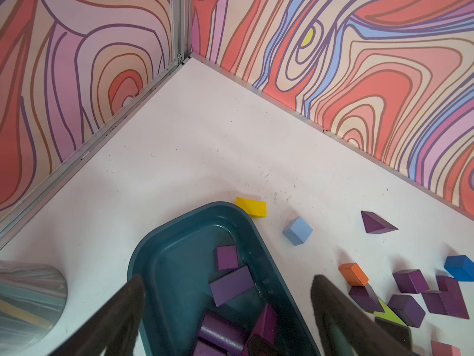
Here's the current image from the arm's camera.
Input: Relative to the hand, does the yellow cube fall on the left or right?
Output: right
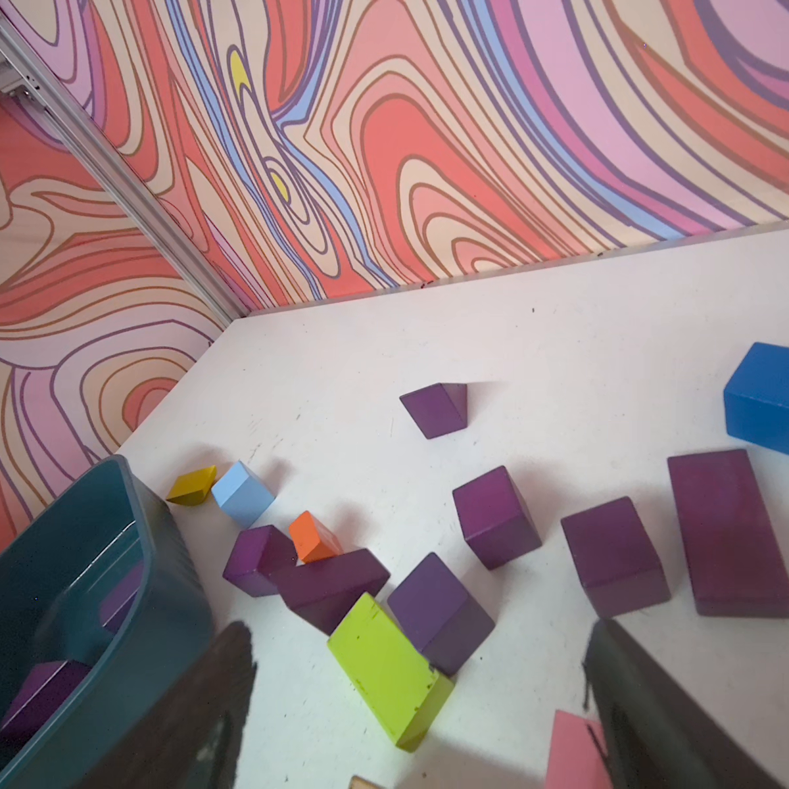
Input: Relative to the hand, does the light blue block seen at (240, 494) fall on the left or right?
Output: left
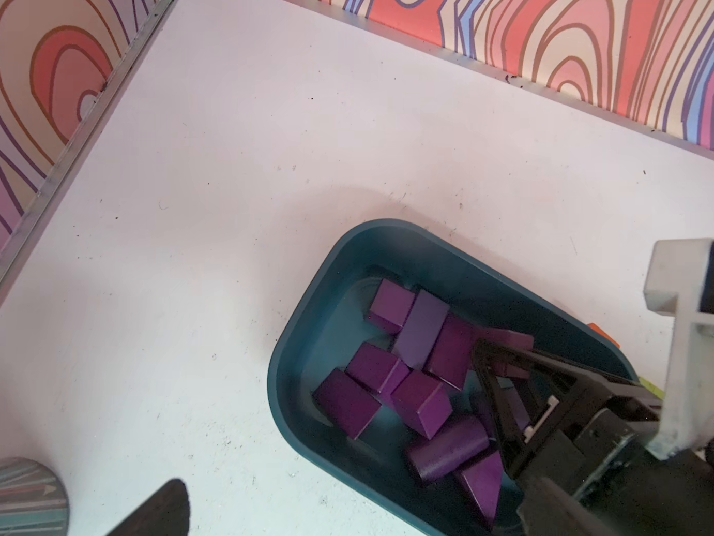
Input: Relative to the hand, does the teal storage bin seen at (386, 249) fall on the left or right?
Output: right
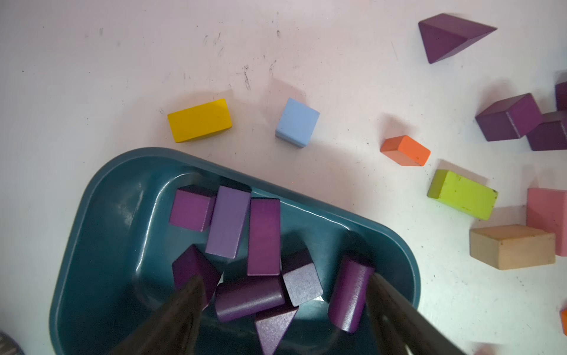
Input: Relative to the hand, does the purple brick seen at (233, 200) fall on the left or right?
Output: left
